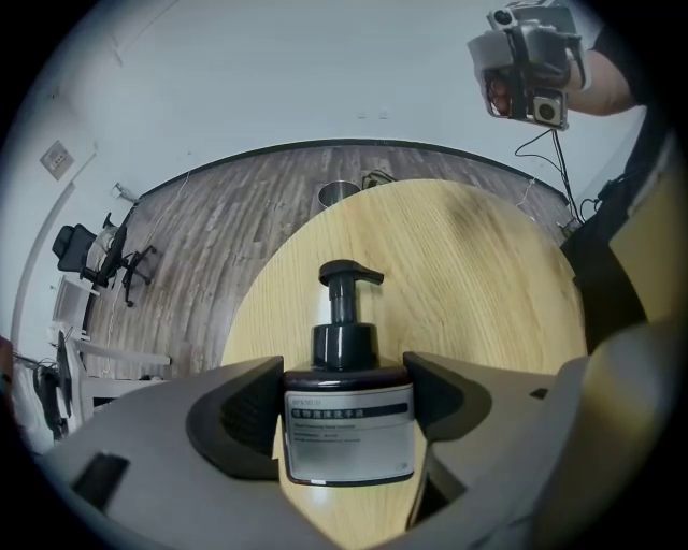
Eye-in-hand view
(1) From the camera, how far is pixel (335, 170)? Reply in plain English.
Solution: Its depth is about 149 centimeters.
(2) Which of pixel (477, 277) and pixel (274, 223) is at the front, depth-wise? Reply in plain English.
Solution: Pixel (477, 277) is nearer the lens.
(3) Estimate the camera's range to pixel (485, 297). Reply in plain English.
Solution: Roughly 16 centimeters from the viewpoint.
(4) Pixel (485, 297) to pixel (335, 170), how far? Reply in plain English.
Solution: The distance is about 171 centimeters.
